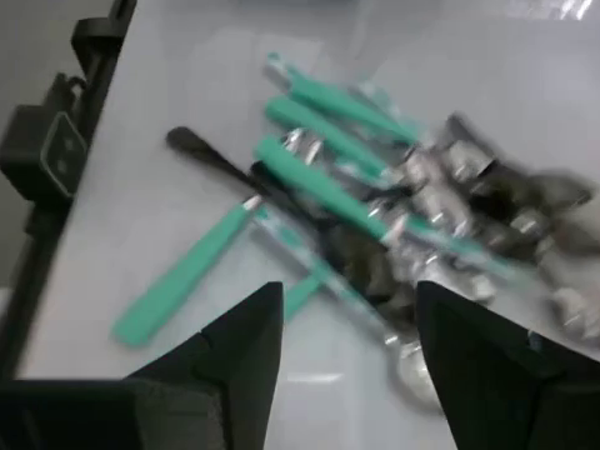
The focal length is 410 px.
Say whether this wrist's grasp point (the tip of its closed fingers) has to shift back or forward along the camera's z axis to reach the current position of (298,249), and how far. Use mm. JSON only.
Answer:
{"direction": "forward", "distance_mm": 153}

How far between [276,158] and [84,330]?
0.162 meters

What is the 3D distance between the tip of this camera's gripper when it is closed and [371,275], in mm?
162

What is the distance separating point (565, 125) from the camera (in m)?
0.395

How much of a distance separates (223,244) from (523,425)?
220 millimetres

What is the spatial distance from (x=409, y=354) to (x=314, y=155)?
0.503 feet

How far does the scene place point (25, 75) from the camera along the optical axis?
4.214 feet

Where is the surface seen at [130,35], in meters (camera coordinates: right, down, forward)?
(-0.147, -0.164, 0.352)

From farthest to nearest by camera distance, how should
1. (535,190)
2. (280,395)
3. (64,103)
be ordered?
1. (535,190)
2. (64,103)
3. (280,395)

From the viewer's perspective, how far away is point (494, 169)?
326 millimetres

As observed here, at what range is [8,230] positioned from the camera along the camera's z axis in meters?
1.047

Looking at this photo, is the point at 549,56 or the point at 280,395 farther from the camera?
the point at 549,56

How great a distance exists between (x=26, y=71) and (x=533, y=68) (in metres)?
1.445

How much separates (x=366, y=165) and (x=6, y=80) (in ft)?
4.624

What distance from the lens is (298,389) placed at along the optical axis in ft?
0.780

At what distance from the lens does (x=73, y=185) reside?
26.6cm

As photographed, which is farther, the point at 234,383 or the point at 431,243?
the point at 431,243

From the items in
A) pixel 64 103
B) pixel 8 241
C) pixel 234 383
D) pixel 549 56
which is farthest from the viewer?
pixel 8 241

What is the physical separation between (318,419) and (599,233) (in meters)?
0.287

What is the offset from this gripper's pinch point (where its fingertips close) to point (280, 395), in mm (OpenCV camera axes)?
(-25, 80, 126)

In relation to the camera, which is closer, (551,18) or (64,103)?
(64,103)

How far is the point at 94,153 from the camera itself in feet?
0.951

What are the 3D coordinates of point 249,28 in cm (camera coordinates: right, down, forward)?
(-4.8, -18.8, 38.6)

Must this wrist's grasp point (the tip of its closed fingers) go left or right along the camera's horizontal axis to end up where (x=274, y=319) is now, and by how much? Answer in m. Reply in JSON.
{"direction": "left", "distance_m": 0.019}

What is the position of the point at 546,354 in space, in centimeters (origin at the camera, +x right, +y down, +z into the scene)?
(4.0, 2.1, 6.4)

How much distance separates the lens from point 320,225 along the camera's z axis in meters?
0.277

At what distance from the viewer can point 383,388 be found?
0.246m
